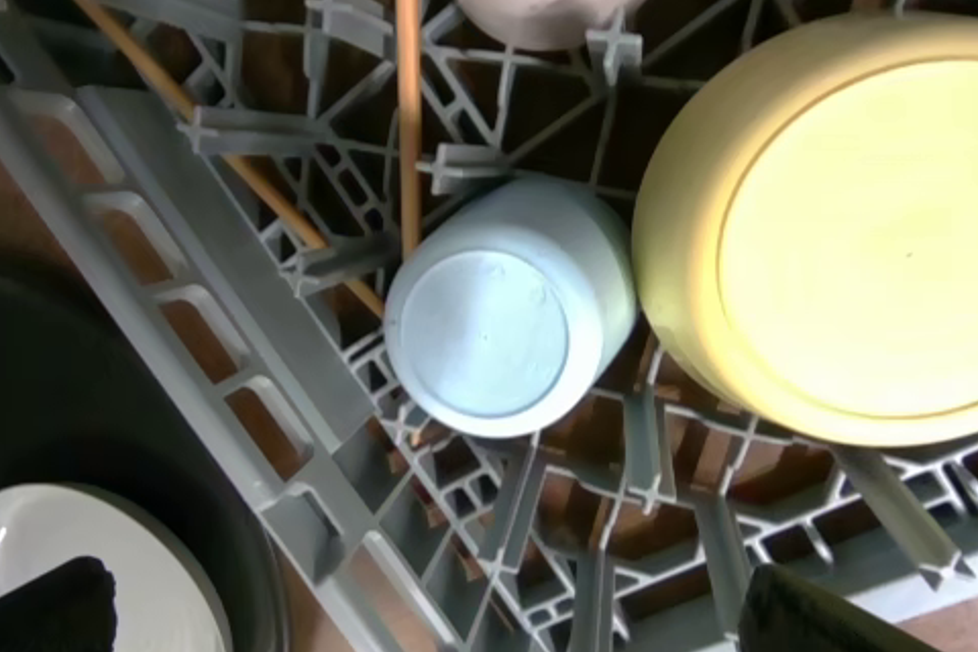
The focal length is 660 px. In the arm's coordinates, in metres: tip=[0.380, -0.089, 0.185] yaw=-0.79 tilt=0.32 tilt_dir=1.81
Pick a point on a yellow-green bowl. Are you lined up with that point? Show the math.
Yellow-green bowl: at (881, 212)
Where the gripper would land: (512, 403)
Gap right in the picture ≈ 0.082 m
Gap up in the picture ≈ 0.050 m
Picture right, in the arm's axes = (cos(yaw), sin(yaw)) = (cos(-0.79), sin(-0.79)) = (0.704, -0.710)
Picture up, in the arm's axes = (-sin(yaw), cos(yaw)) = (0.710, 0.704)
Move = gap right * picture right + gap up * picture up = 0.082 * (0.704, -0.710) + 0.050 * (0.710, 0.704) = (0.093, -0.023) m
Target = tip + move = (0.380, -0.089) + (0.093, -0.023) = (0.473, -0.112) m
Distance to move = sqrt(0.093^2 + (-0.023)^2) = 0.096 m
Lined up (within 0.02 m)? 0.096 >= 0.02, so no
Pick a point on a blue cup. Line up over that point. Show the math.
Blue cup: at (490, 329)
Where the gripper would land: (512, 403)
Gap right in the picture ≈ -0.006 m
Gap up in the picture ≈ 0.019 m
Picture right, in the arm's axes = (cos(yaw), sin(yaw)) = (cos(-0.79), sin(-0.79)) = (0.704, -0.710)
Picture up, in the arm's axes = (-sin(yaw), cos(yaw)) = (0.710, 0.704)
Move = gap right * picture right + gap up * picture up = -0.006 * (0.704, -0.710) + 0.019 * (0.710, 0.704) = (0.009, 0.018) m
Target = tip + move = (0.380, -0.089) + (0.009, 0.018) = (0.389, -0.071) m
Distance to move = sqrt(0.009^2 + 0.018^2) = 0.02012 m
Lined up to begin with (within 0.02 m)? 0.02012 >= 0.02, so no
